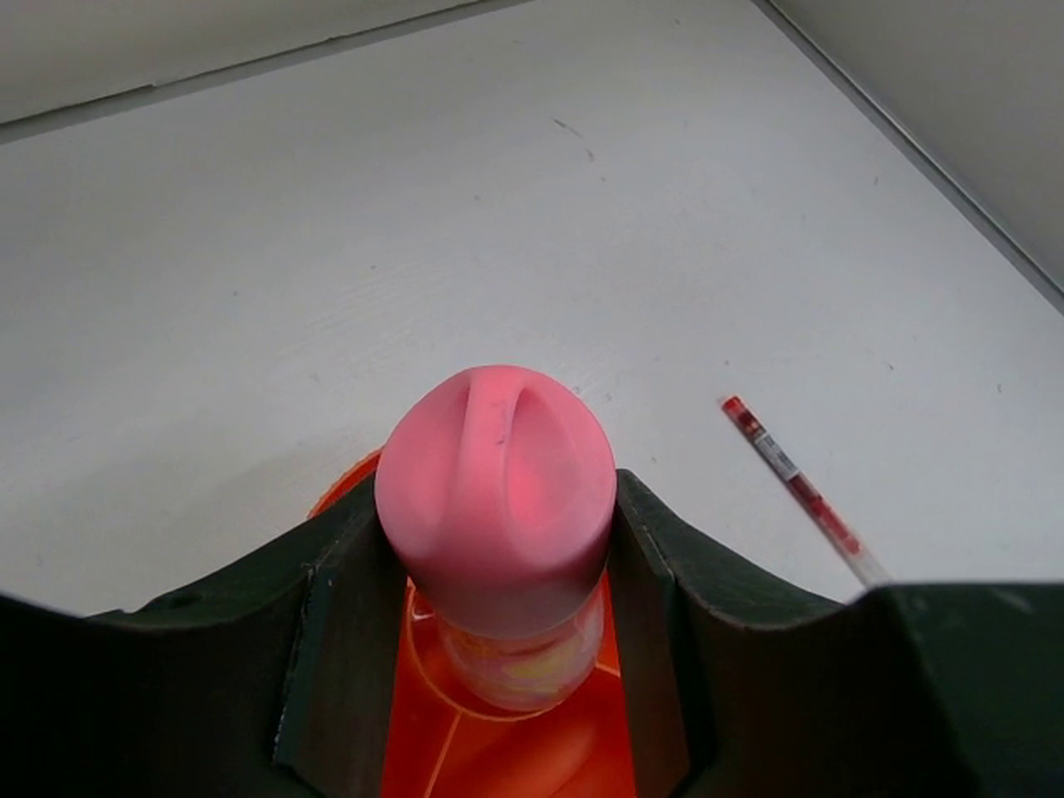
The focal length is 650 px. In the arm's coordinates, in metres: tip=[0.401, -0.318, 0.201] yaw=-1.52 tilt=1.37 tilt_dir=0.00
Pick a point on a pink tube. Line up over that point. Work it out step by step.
Pink tube: at (492, 482)
Spot straight below the gripper: (511, 479)
Error right in the picture ≈ -0.010 m
Error up in the picture ≈ -0.015 m
Picture right, in the arm's axes = (cos(yaw), sin(yaw)) = (cos(-1.52), sin(-1.52)) = (0.051, -0.999)
Picture up, in the arm's axes = (-sin(yaw), cos(yaw)) = (0.999, 0.051)
Move = error right · picture right + error up · picture up = -0.010 · (0.051, -0.999) + (-0.015) · (0.999, 0.051) = (-0.015, 0.009) m
New position = tip + move = (0.401, -0.318) + (-0.015, 0.009) = (0.386, -0.309) m
Distance to move = √((-0.015)² + 0.009²) = 0.017 m
Already lined up (within 0.02 m)? 0.017 < 0.02, so yes
